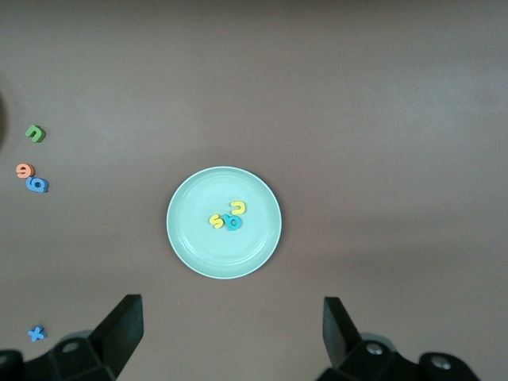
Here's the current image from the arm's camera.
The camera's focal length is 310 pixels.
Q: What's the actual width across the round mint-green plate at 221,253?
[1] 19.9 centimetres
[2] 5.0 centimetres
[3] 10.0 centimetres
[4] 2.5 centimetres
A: 1
